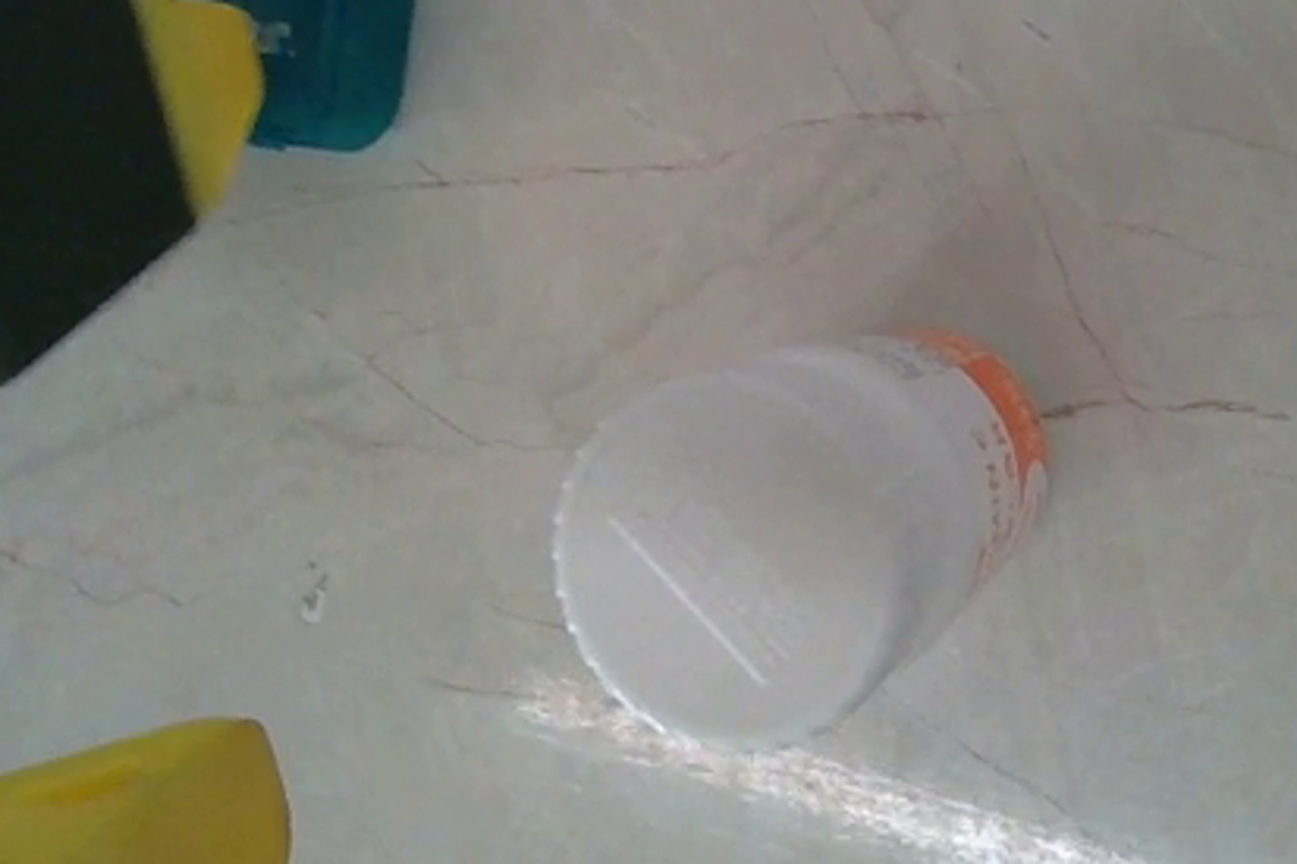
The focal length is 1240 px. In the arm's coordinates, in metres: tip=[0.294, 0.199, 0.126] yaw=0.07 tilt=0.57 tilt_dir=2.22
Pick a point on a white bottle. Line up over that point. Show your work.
White bottle: pixel (792, 532)
Spot straight below the gripper: (961, 631)
Gap right in the picture ≈ -0.014 m
Gap up in the picture ≈ 0.013 m
Picture right, in the arm's axes = (cos(yaw), sin(yaw)) = (cos(0.07), sin(0.07)) = (0.998, 0.070)
Picture up, in the arm's axes = (-sin(yaw), cos(yaw)) = (-0.070, 0.998)
Move = gap right × picture right + gap up × picture up = -0.014 × (0.998, 0.070) + 0.013 × (-0.070, 0.998) = (-0.015, 0.012) m
New position = tip + move = (0.294, 0.199) + (-0.015, 0.012) = (0.279, 0.211) m
Distance to move = √((-0.015)² + 0.012²) = 0.019 m
Lined up before moving (within 0.02 m)? 0.019 < 0.02, so yes
